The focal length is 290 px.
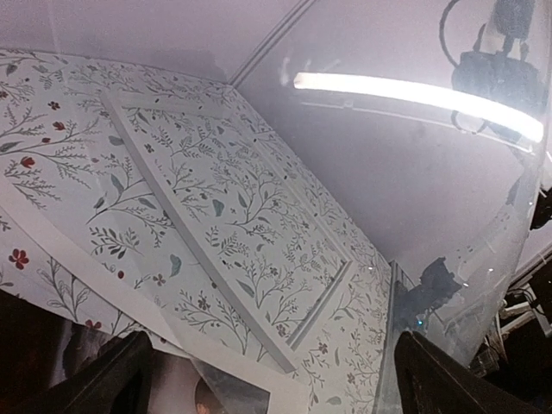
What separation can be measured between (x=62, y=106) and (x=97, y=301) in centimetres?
25.2

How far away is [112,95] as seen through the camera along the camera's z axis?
1.238ft

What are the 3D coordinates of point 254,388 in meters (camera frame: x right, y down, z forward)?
(-0.018, 0.172, 0.236)

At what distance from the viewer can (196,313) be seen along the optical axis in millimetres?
258

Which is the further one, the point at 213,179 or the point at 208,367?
the point at 213,179

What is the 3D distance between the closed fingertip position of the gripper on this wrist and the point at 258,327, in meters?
0.222

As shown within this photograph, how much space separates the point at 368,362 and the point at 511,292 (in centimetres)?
63.2

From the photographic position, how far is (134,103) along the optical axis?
0.408m

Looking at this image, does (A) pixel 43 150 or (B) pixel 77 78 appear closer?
(A) pixel 43 150

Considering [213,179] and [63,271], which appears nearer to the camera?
[63,271]

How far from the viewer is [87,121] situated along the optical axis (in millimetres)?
309

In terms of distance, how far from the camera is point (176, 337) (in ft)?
0.728

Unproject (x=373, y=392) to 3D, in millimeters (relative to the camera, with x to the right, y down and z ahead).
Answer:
(143, 272, 345)

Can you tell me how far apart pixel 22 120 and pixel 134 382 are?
0.310 metres

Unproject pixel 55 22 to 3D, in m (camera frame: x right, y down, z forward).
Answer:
(-0.336, -0.278, 0.308)

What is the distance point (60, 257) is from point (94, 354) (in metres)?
0.082

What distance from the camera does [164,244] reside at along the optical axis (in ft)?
0.940

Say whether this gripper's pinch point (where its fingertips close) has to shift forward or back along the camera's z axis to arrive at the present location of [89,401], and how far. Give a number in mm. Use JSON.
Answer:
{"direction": "back", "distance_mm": 41}

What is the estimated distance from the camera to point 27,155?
21.6cm

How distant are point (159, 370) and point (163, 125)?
35.6 centimetres

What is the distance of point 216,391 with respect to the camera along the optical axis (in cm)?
21.0

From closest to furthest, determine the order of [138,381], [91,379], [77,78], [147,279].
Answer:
[91,379] → [138,381] → [147,279] → [77,78]

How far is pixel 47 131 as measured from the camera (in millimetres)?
251

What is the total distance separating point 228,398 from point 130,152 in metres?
0.297

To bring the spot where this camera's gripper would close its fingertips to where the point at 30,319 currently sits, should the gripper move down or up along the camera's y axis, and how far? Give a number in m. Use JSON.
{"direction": "down", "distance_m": 0.028}

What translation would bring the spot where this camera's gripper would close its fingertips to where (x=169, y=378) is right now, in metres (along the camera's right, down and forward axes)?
(-0.081, 0.085, 0.099)

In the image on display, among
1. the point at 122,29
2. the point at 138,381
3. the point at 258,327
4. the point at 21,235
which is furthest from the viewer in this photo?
the point at 122,29
